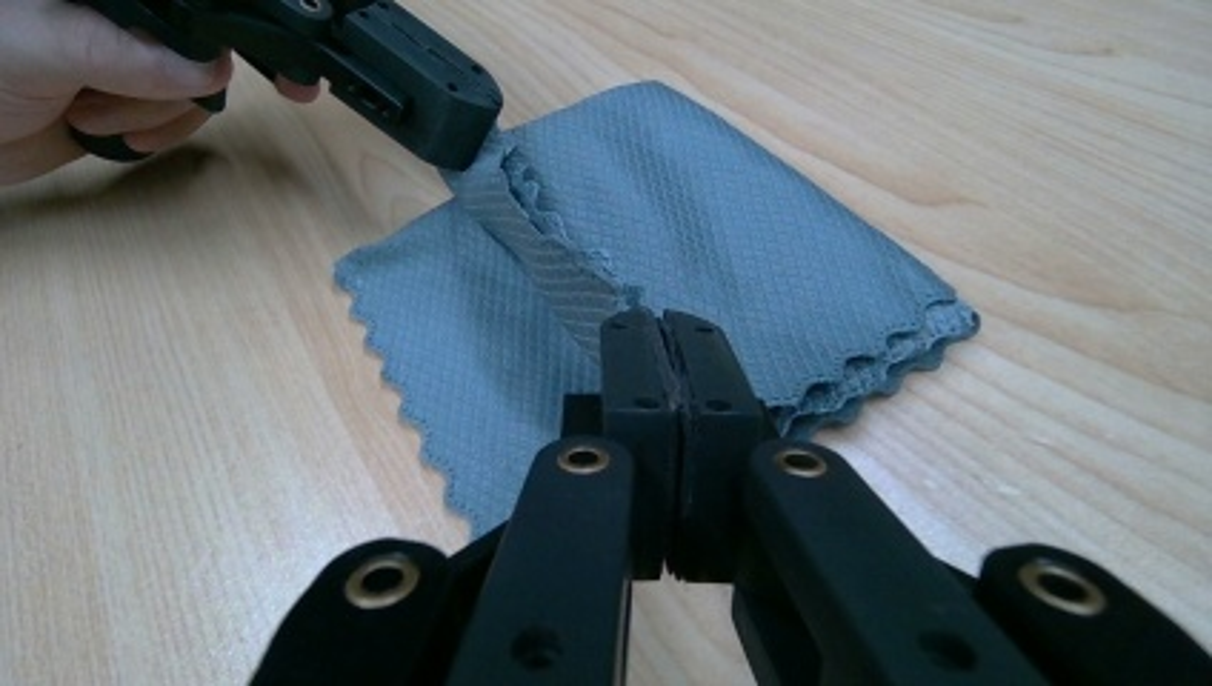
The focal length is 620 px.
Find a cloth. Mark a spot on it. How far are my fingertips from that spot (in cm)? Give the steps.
Where the fingertips would meet: at (654, 379), depth ≈ 11.2 cm
Cloth: at (621, 207), depth ≈ 17.1 cm
Forward = object depth − fingertip depth = 17.1 − 11.2 = 5.9 cm
Right of the fingertips ≈ -0.4 cm
Down from the fingertips ≈ -4.4 cm
Straight-line distance = √(forward² + right² + down²) = √(5.9² + (-0.4)² + (-4.4)²) = 7.4 cm
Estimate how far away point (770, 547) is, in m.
0.065
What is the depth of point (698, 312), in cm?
14.8
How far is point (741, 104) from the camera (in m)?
0.217
